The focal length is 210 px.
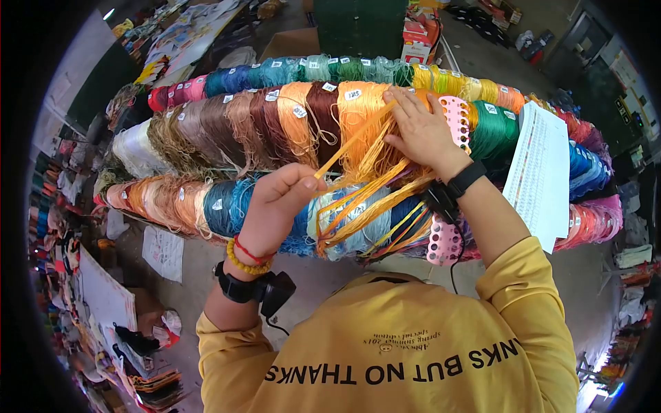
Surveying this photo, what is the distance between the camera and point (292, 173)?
8.26 inches

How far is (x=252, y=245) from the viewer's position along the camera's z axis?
0.658 feet

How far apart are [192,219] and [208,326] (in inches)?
9.42

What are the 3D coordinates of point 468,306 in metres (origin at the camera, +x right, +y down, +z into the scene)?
(0.143, 0.112, 0.203)

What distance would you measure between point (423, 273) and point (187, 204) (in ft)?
4.66

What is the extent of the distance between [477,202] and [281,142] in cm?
36.1

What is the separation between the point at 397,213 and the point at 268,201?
0.668ft

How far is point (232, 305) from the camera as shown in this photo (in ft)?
0.75

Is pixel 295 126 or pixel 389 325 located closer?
pixel 389 325

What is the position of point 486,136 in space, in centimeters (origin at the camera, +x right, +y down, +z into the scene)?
(27.3, -14.8, 33.3)

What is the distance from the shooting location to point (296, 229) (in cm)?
35.8

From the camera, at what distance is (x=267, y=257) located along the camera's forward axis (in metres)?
0.24

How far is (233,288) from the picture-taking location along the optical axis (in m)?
0.22

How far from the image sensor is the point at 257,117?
0.34 metres

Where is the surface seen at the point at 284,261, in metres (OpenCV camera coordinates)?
(-0.430, 0.341, 1.386)

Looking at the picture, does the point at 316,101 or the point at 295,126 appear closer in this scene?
the point at 316,101

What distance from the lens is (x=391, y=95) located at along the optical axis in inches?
12.31

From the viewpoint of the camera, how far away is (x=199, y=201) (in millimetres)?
333

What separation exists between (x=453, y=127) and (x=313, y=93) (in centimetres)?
24.7

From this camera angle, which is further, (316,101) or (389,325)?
(316,101)

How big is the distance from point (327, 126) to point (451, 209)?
0.25 m

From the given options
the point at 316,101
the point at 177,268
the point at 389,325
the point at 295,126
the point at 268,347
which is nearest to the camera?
the point at 389,325

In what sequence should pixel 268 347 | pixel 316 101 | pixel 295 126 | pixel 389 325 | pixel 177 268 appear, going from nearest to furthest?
pixel 389 325, pixel 268 347, pixel 316 101, pixel 295 126, pixel 177 268
